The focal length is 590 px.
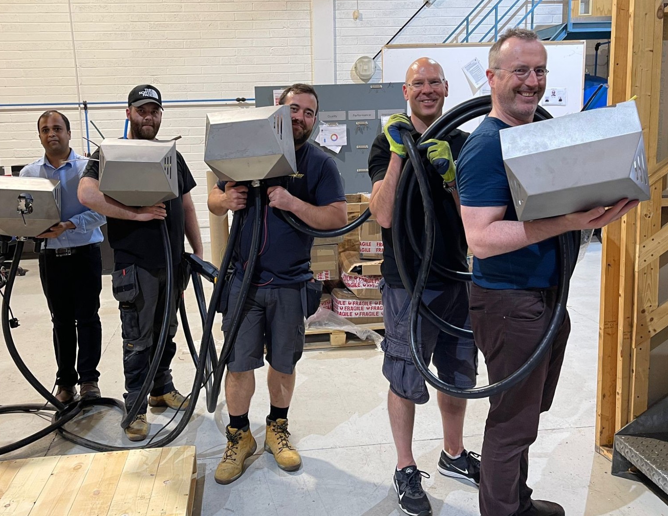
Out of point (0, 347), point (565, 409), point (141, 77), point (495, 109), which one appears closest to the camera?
point (495, 109)

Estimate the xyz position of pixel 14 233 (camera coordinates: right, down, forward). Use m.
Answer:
(-1.36, -0.11, 2.41)

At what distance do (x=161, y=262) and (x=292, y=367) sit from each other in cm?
73

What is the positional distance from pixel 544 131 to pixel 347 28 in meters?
5.89

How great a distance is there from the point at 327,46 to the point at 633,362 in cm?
539

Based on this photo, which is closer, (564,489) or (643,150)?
(643,150)

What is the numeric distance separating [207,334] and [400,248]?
87 centimetres

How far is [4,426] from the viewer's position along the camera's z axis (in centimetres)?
280

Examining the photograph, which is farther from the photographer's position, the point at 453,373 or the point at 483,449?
the point at 453,373

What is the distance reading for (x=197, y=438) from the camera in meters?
2.69

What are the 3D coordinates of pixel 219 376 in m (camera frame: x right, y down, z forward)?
(-0.45, 0.47, 2.31)

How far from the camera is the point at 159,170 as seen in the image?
2.06 meters

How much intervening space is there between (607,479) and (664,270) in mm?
842

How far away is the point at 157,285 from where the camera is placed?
251cm

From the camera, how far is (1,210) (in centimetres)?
234

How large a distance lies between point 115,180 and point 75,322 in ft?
3.69

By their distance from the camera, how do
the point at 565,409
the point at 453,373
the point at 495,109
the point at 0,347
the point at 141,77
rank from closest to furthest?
1. the point at 495,109
2. the point at 453,373
3. the point at 565,409
4. the point at 0,347
5. the point at 141,77

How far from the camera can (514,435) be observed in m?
1.78

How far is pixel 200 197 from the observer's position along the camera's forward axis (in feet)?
22.6

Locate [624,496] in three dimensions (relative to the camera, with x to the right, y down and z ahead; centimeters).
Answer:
(106, 87, 226)

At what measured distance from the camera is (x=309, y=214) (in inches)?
85.4

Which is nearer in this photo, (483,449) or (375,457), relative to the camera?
(483,449)

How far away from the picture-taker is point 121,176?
2.06 m
